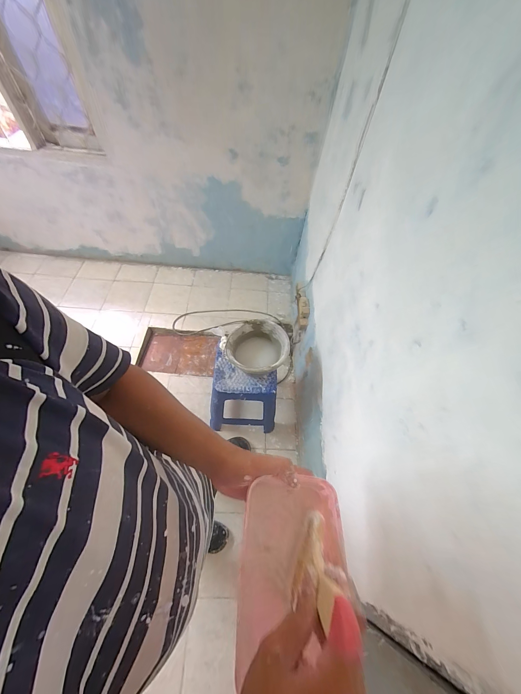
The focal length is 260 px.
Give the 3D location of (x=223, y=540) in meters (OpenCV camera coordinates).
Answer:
(-0.167, 0.874, 1.158)

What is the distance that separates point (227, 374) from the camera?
1.136m

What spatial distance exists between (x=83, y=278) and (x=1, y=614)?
2.113 meters

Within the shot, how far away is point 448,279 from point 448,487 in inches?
12.97

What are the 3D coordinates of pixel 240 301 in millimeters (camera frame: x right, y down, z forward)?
(-156, -352, 1967)

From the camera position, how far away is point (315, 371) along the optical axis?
1.274m

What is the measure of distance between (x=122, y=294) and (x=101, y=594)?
1987 mm

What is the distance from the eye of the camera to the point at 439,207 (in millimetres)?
457

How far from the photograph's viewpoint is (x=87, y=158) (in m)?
1.468

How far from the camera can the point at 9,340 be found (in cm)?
18.2

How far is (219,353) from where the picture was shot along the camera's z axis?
1.173m

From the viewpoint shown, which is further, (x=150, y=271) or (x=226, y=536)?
(x=150, y=271)

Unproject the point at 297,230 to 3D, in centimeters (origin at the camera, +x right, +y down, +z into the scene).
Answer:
(26.7, -83.2, 183.4)

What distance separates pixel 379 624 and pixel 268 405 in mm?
753

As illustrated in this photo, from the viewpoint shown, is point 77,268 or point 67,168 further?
point 77,268

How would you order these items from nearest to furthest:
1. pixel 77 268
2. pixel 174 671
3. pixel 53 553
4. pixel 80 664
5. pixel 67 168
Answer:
1. pixel 53 553
2. pixel 80 664
3. pixel 174 671
4. pixel 67 168
5. pixel 77 268

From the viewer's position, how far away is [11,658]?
0.474 feet

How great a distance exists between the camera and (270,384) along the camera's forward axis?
112.3 cm

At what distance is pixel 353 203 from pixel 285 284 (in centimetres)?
125.5

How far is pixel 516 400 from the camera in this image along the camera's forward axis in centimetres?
31.6

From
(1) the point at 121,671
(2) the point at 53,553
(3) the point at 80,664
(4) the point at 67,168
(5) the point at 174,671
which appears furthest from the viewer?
(4) the point at 67,168

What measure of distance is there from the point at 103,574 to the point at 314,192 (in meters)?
1.847

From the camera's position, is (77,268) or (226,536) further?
(77,268)
